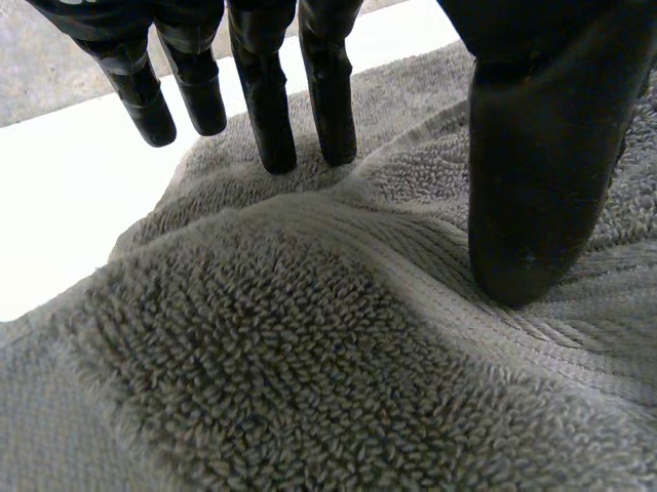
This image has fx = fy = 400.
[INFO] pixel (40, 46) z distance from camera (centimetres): 53.4
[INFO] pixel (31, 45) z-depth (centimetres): 52.8
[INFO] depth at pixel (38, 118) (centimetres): 54.6
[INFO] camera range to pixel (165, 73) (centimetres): 62.0
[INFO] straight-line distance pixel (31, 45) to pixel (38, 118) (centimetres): 9.2
